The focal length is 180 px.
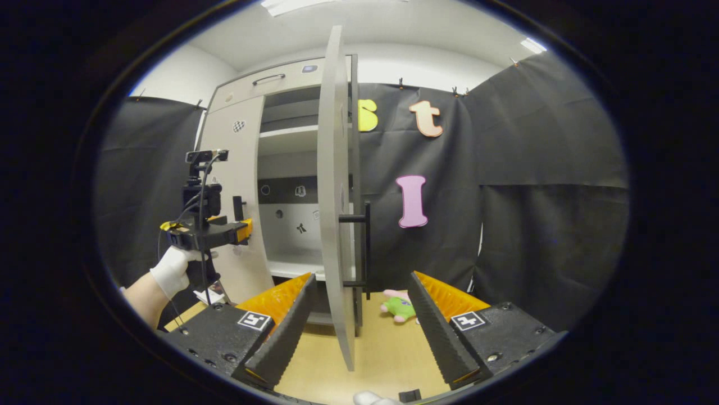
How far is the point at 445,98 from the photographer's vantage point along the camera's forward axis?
0.92 meters

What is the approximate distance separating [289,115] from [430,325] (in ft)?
2.69

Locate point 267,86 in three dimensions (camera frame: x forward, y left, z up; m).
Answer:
(0.380, 0.287, 0.422)

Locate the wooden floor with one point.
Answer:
(382, 360)

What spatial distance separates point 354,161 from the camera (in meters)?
0.39

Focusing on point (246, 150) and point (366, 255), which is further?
point (246, 150)

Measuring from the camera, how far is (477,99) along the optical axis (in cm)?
78.6

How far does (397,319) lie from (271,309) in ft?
2.13

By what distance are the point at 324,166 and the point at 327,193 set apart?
0.03 m

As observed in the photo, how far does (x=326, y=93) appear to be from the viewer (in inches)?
6.00

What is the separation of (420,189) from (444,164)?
0.23 metres

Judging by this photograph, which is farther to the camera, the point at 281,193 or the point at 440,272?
the point at 440,272

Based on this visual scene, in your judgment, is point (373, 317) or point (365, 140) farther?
point (365, 140)

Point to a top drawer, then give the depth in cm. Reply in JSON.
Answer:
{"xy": [281, 84], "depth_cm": 38.2}

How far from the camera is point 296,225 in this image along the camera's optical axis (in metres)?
0.78

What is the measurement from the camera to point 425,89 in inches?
36.40

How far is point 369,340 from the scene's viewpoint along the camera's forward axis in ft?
1.65

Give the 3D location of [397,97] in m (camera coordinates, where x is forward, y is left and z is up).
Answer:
(0.937, -0.239, 0.795)

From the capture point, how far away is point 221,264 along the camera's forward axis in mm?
450
